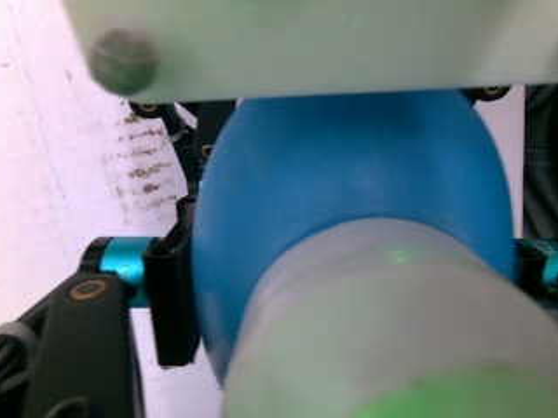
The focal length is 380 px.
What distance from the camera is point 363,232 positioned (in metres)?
0.068

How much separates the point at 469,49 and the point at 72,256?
0.284 m

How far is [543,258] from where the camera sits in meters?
0.094

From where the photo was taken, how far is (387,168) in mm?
73

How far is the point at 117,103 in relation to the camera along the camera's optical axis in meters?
0.241

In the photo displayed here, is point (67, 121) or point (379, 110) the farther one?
point (67, 121)

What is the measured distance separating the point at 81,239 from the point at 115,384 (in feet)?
0.751

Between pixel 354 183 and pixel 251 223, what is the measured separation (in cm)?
2.2

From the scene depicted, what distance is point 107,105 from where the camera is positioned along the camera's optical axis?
0.242 m

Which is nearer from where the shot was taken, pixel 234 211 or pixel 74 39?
pixel 234 211

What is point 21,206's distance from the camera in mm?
262

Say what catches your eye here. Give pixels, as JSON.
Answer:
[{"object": "pale cap", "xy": [394, 331]}]

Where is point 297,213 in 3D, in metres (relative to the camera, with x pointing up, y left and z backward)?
(-0.001, -0.004, -0.073)

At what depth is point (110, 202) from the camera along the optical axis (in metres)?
0.257

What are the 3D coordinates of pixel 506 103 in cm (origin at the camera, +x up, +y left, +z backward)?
(6.5, -14.0, -22.6)

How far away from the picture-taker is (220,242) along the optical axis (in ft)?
0.269

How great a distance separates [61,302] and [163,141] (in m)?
0.177

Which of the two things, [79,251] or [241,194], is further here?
[79,251]
